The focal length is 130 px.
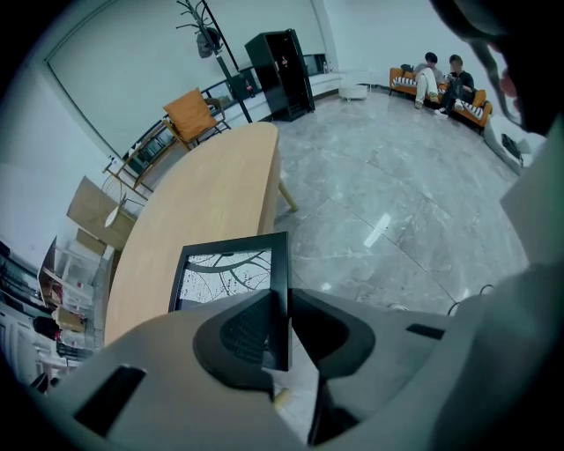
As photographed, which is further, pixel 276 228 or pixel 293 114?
pixel 293 114

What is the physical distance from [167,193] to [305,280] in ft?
1.925

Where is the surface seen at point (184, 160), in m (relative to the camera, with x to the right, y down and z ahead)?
(-0.383, -0.260, 0.432)

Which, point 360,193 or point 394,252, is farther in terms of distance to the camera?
point 360,193

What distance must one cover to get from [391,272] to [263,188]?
0.592 m

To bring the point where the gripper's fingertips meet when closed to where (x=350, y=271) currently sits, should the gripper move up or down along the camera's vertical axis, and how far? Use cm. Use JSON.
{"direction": "down", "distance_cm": 13.5}

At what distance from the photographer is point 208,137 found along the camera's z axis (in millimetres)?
1152

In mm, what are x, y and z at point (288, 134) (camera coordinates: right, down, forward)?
(76, -960, 1234)

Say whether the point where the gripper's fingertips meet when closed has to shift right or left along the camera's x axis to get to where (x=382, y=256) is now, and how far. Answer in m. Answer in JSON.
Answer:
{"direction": "right", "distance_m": 0.424}

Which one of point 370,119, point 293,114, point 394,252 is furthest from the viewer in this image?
point 293,114

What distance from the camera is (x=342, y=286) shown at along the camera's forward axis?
0.481 metres

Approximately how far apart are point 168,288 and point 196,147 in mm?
578

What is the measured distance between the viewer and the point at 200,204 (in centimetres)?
22.3

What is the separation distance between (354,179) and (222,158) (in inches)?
28.68

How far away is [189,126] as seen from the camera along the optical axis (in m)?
0.940

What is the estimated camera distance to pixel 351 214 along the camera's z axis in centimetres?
62.0

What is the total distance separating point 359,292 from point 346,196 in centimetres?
48.2

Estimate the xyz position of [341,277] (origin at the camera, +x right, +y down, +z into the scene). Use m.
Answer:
(0.246, 0.209, 0.500)

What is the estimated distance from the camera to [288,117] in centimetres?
135.8

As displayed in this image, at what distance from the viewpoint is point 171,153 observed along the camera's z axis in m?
1.162

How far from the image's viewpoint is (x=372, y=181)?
67.3 cm

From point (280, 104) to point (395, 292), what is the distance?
6.442 ft

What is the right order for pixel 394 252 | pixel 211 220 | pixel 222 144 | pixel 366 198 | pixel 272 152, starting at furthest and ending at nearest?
pixel 366 198
pixel 394 252
pixel 222 144
pixel 272 152
pixel 211 220

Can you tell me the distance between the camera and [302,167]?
0.895 meters

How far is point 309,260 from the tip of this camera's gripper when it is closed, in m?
0.489

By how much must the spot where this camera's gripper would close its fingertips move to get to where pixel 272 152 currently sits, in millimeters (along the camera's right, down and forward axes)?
(-25, -196, 130)

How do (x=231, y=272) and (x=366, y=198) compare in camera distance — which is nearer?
(x=231, y=272)
